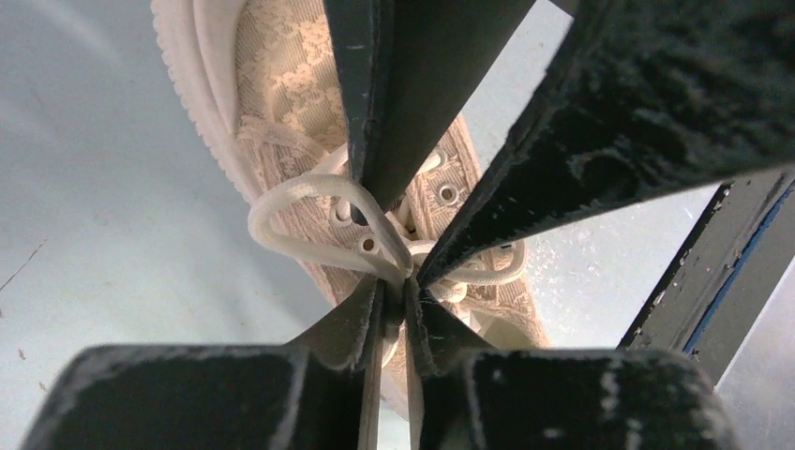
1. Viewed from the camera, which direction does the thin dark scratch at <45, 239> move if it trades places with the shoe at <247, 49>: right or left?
right
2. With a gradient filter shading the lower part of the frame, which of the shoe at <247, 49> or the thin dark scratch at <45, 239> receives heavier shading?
the thin dark scratch
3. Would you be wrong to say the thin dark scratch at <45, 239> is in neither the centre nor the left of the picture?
yes
